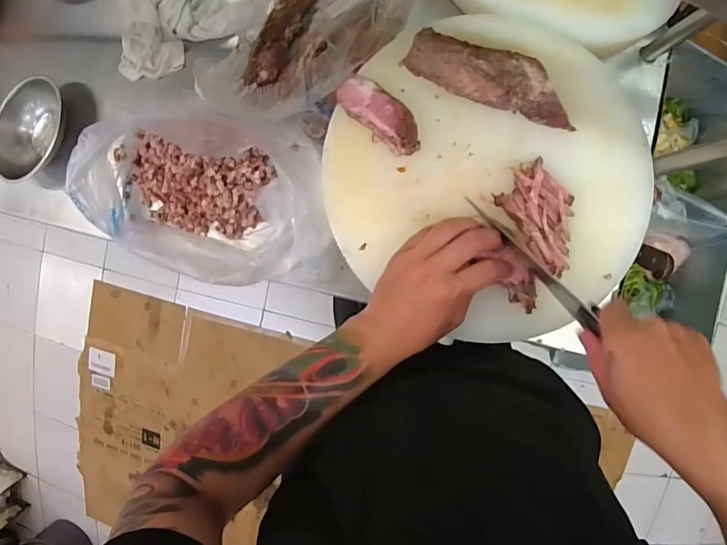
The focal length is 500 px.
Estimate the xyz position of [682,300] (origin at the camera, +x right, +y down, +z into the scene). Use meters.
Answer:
(0.669, 0.051, 0.895)

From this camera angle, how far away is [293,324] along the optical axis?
4.730ft

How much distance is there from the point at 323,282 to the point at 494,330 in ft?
0.723

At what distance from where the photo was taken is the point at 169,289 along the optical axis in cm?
145.1

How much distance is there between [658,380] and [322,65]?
1.431 feet

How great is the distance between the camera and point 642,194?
483 mm

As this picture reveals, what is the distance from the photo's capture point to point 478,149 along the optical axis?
50.8cm

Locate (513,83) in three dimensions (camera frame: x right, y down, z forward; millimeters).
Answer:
(144, -194, 461)

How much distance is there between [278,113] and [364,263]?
0.617 feet

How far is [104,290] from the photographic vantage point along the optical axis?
146.0 cm

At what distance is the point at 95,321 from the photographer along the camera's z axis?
4.794 ft

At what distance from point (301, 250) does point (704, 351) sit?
0.406 metres

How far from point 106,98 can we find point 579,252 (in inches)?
26.84

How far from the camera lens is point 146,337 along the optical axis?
1465 mm

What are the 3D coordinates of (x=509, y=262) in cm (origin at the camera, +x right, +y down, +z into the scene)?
(14.6, -1.1, 48.5)

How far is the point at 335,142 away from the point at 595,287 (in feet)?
1.050

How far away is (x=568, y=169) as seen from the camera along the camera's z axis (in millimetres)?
492

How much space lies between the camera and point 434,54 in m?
0.461
